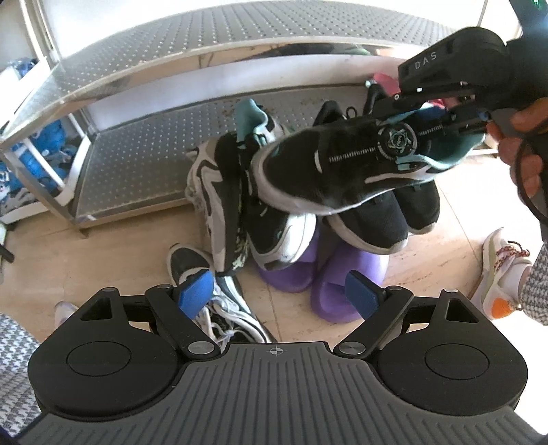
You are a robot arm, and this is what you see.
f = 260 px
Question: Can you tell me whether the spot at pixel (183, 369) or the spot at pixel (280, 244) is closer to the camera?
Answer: the spot at pixel (183, 369)

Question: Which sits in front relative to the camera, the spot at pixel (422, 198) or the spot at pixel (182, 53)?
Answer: the spot at pixel (182, 53)

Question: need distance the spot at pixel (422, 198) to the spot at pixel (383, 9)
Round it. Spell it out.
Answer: forty-seven centimetres

